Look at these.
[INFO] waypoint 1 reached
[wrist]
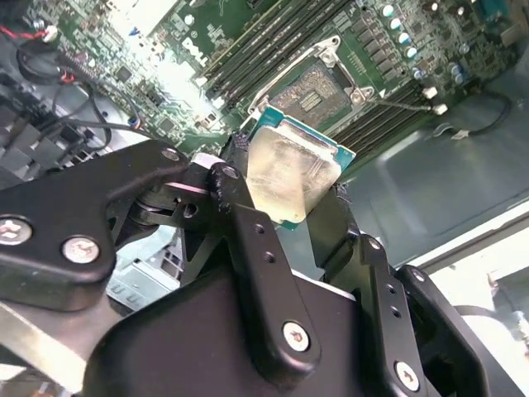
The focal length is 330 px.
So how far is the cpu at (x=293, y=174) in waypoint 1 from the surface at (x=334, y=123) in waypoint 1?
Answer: 191 millimetres
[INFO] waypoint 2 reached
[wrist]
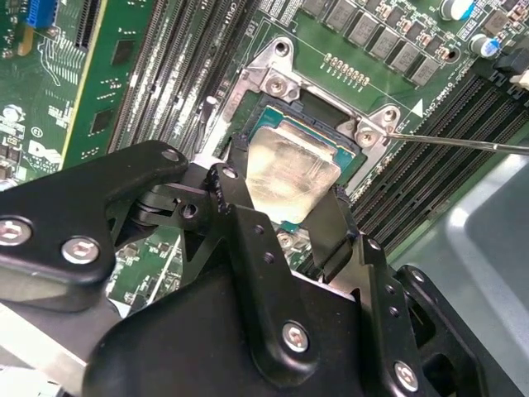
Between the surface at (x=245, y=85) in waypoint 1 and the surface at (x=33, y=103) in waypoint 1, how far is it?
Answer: 171 millimetres
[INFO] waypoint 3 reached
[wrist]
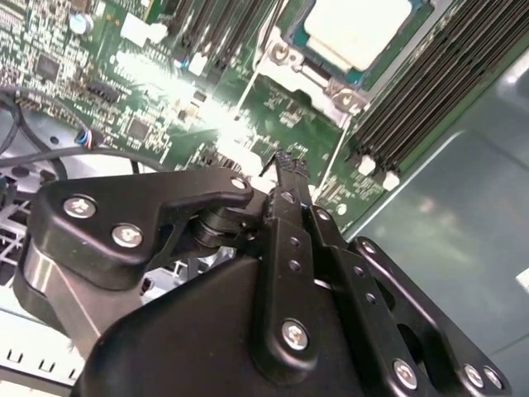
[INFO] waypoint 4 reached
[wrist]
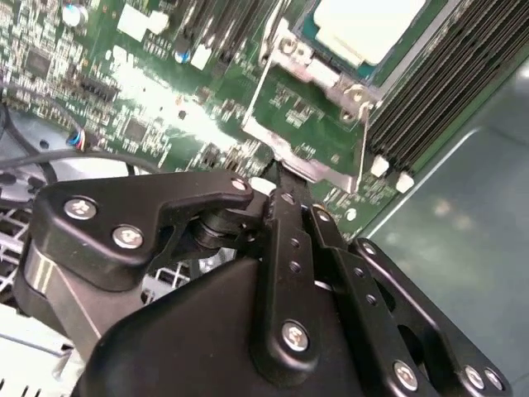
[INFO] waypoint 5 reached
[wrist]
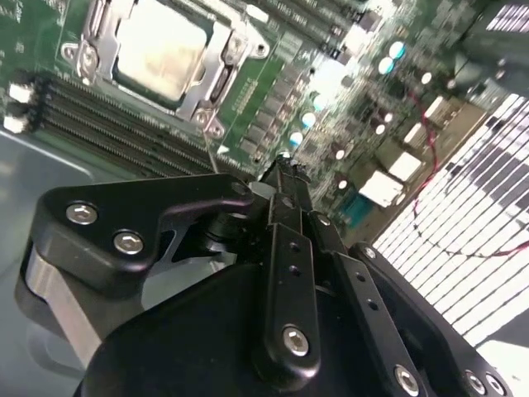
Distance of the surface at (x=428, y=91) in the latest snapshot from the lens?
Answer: 191 millimetres
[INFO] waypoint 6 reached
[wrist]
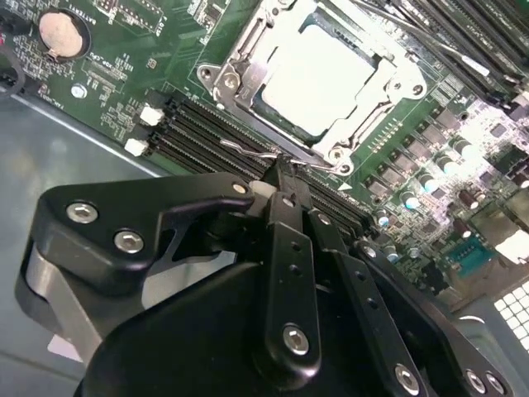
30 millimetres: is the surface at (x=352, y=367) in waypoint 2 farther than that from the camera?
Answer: yes
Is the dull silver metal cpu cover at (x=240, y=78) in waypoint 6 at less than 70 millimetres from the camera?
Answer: no
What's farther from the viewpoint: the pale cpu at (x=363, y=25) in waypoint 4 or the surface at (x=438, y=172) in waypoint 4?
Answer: the surface at (x=438, y=172) in waypoint 4
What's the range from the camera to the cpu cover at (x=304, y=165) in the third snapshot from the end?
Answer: 155 millimetres
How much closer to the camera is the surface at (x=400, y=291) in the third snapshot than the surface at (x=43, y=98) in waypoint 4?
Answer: 79 millimetres
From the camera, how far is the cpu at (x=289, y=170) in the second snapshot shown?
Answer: 144 millimetres
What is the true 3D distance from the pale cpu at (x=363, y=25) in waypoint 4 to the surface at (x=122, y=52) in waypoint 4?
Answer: 124 millimetres
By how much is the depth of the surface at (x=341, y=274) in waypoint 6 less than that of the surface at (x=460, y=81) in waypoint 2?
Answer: 46 millimetres
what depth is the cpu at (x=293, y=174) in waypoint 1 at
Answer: 145 millimetres
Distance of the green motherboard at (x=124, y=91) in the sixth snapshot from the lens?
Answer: 173 millimetres
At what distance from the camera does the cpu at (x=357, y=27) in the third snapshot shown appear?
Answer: 166 millimetres
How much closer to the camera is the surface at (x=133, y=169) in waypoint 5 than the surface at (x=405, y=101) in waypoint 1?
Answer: 83 millimetres
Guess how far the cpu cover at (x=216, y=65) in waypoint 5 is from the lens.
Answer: 184 millimetres
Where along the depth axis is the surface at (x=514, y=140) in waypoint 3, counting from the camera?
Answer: 161 millimetres
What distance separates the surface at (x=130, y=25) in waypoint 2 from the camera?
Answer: 112 millimetres
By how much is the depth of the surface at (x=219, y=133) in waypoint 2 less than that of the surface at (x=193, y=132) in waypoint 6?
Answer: 30 millimetres
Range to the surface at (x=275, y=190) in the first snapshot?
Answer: 150 millimetres
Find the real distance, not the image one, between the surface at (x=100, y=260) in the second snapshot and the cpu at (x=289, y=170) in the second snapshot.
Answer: 96 millimetres
